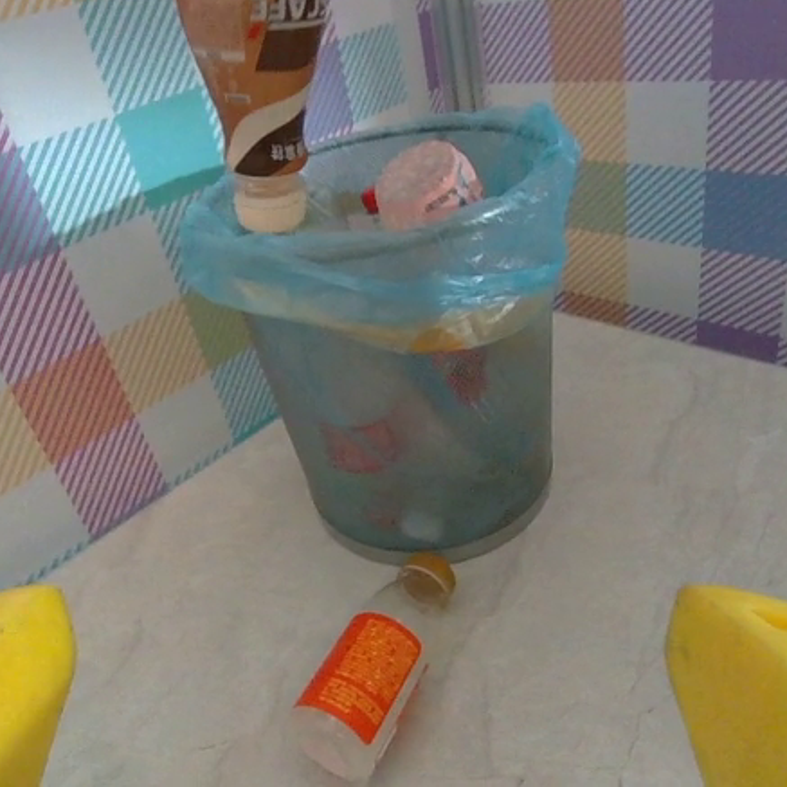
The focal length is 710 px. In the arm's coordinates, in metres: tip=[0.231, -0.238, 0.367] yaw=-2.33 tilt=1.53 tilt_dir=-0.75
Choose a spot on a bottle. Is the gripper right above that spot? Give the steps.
Bottle: pixel (344, 719)
Spot straight below the gripper: below the picture
Offset right in the picture ~ -0.064 m
Offset up in the picture ~ 0.184 m
Picture right, in the arm's axes = (cos(yaw), sin(yaw)) = (cos(-2.33), sin(-2.33)) = (-0.688, -0.725)
Picture up, in the arm's axes = (-sin(yaw), cos(yaw)) = (0.725, -0.688)
Move = offset right * picture right + offset up * picture up = -0.064 * (-0.688, -0.725) + 0.184 * (0.725, -0.688) = (0.177, -0.080) m
Target = tip + move = (0.231, -0.238) + (0.177, -0.080) = (0.408, -0.318) m
Length of the move = sqrt(0.177**2 + (-0.080)**2) = 0.194 m
Lined up (within 0.02 m)? 0.194 >= 0.02, so no
